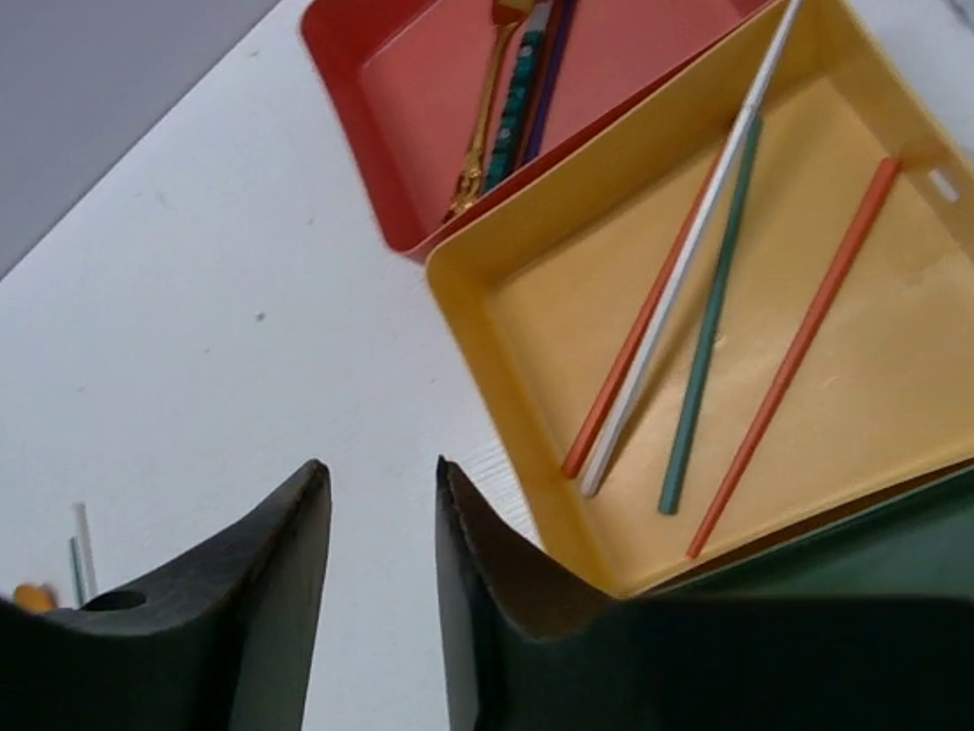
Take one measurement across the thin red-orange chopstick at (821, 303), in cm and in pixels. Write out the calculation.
Physical size ≈ 18.8 cm
Edge pixels: (694, 558), (893, 159)
Apparent size = √((893 − 694)² + (558 − 159)²) = 446 px
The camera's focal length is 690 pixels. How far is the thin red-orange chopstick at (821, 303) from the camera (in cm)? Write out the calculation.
Depth = focal length × physical size ÷ apparent size = 690 × 18.8 ÷ 446 = 29.1 cm
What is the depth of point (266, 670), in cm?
8.9
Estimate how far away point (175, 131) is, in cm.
55.5
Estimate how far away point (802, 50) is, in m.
0.291
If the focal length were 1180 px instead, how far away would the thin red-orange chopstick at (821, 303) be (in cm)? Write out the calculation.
Depth = focal length × physical size ÷ apparent size = 1180 × 18.8 ÷ 446 = 49.7 cm
